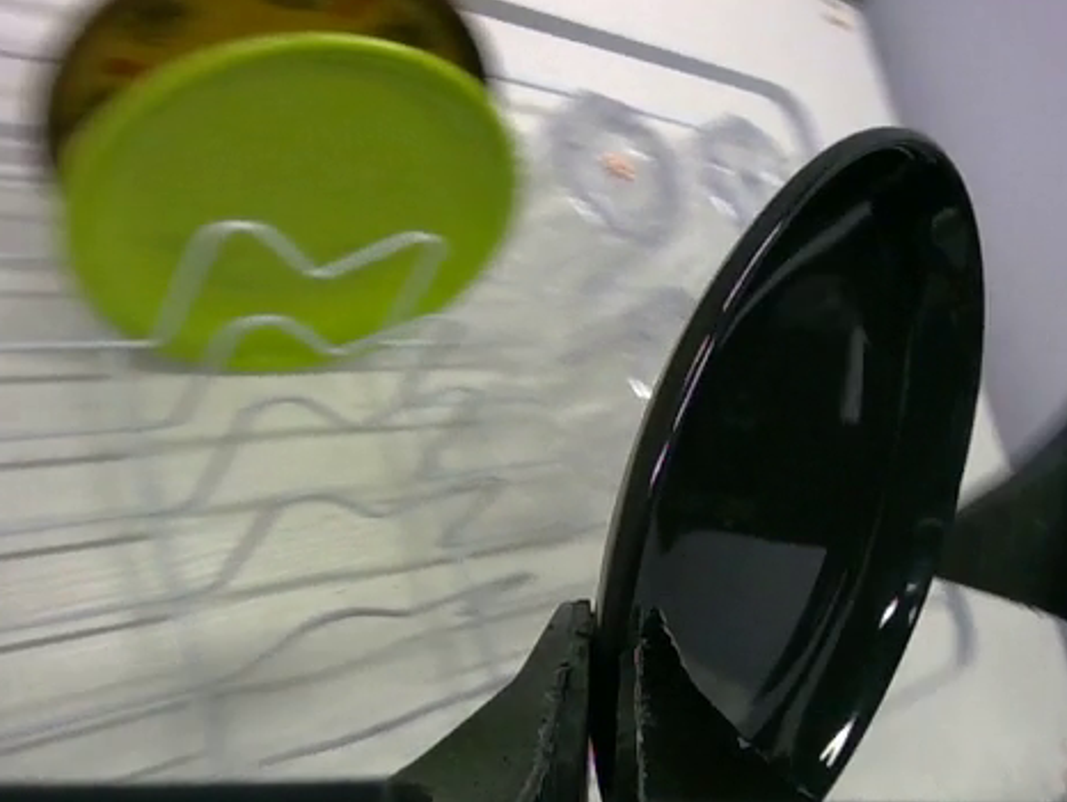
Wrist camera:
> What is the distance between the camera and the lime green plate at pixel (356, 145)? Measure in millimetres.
Approximately 278 mm
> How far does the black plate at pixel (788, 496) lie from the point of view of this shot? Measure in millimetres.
Approximately 204 mm
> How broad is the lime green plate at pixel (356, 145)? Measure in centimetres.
Approximately 14.0 cm
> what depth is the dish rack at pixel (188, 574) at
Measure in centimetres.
Approximately 31.9 cm
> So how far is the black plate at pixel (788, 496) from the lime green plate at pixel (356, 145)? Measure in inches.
Approximately 7.2 in
